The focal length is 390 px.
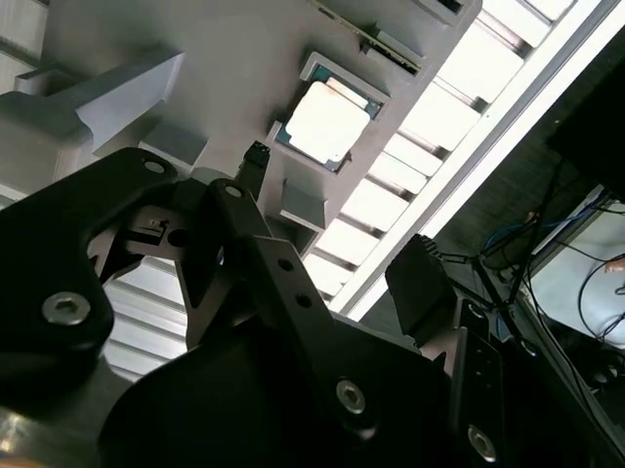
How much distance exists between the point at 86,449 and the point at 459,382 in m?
0.07

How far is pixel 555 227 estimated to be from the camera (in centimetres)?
103.8

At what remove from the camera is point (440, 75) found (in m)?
0.25

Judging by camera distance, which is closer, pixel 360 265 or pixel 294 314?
pixel 294 314

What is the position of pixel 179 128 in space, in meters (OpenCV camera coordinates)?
(-0.089, -0.070, 0.260)

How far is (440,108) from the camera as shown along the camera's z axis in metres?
0.26

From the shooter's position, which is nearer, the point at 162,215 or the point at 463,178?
the point at 162,215

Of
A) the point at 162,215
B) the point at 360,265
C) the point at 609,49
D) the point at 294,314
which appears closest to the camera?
the point at 294,314

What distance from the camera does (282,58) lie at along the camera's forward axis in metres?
0.24

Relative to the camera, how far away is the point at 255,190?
123 mm

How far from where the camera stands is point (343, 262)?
0.34 meters

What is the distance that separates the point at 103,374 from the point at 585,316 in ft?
5.39

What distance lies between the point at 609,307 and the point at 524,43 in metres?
1.45

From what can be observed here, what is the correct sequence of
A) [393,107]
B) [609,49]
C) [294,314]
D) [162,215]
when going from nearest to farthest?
[294,314] < [162,215] < [393,107] < [609,49]

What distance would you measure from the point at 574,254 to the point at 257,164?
134.6 centimetres

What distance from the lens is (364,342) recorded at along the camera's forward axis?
84 millimetres

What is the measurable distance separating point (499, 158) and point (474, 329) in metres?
0.21

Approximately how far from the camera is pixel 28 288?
5.9 cm

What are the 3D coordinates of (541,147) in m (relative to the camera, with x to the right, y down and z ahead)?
(0.682, -0.250, 1.136)

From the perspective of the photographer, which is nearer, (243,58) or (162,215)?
(162,215)

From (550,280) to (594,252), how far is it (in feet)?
0.49

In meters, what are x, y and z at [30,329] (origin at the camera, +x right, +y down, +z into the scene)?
(-0.040, 0.014, 0.055)

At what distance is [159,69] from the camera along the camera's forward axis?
0.21 m
